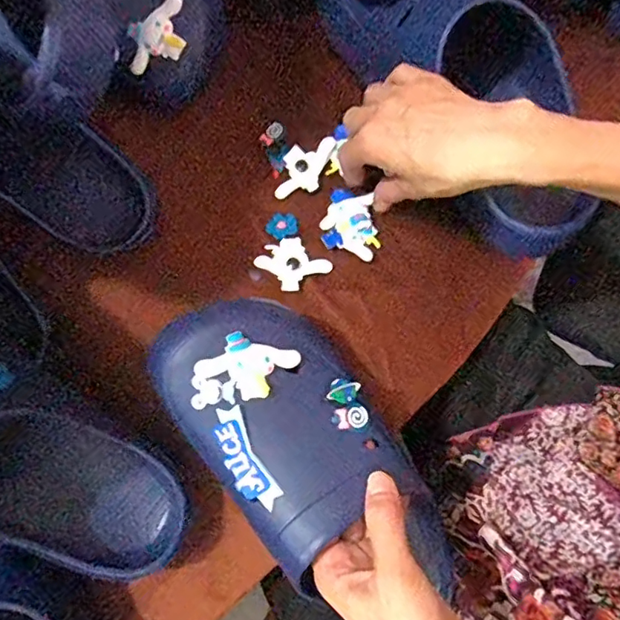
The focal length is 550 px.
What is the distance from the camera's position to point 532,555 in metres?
0.43

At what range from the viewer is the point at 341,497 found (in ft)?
1.07

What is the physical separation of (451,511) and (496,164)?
27.7cm

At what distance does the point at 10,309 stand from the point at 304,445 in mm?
223

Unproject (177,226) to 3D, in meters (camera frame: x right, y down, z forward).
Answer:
(-0.105, -0.066, 0.438)

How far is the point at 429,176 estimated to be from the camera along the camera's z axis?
1.164 ft

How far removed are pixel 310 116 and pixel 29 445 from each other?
0.33m

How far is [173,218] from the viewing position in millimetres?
436

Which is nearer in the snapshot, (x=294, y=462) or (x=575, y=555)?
(x=294, y=462)

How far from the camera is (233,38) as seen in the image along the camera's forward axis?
0.44 metres

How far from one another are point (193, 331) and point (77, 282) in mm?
135

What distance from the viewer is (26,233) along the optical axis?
1.278 feet

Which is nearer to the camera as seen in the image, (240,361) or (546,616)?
(240,361)

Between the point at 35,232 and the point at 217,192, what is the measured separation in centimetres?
14.0

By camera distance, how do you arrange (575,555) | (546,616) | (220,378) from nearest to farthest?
(220,378), (546,616), (575,555)

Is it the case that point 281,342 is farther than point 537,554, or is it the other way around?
point 537,554

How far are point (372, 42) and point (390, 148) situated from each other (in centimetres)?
13.6

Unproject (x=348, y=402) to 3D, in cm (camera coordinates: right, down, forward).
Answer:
(2.4, 5.8, 34.6)

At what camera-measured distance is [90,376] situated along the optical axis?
0.40 metres

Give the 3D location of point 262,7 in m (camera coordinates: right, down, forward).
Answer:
(-0.038, -0.240, 0.441)

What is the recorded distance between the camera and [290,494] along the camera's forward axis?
322 millimetres

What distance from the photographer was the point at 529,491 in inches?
18.22

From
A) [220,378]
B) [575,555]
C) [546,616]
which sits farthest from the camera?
[575,555]
